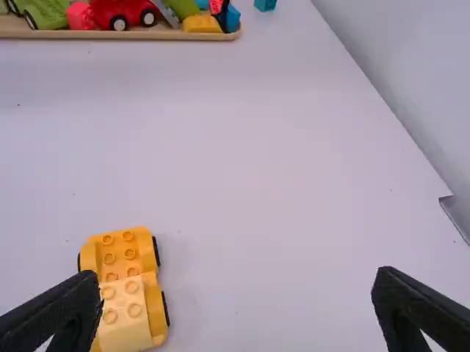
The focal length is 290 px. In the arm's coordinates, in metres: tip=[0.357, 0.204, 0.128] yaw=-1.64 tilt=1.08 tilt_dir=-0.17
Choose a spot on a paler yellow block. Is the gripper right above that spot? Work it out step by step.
Paler yellow block: at (198, 23)
Going straight down, the gripper lands at: (201, 343)
Error right in the picture ≈ -0.036 m
Error up in the picture ≈ 0.429 m
Picture right, in the arm's axes = (cos(yaw), sin(yaw)) = (cos(-1.64), sin(-1.64)) = (-0.069, -0.998)
Picture up, in the arm's axes = (-sin(yaw), cos(yaw)) = (0.998, -0.069)
Move = error right × picture right + error up × picture up = -0.036 × (-0.069, -0.998) + 0.429 × (0.998, -0.069) = (0.431, 0.006) m
Goal = tip + move = (0.357, 0.204) + (0.431, 0.006) = (0.788, 0.210) m
Length of the move = √(0.431² + 0.006²) = 0.431 m
Lined up (within 0.02 m)? 0.431 ≥ 0.02, so no
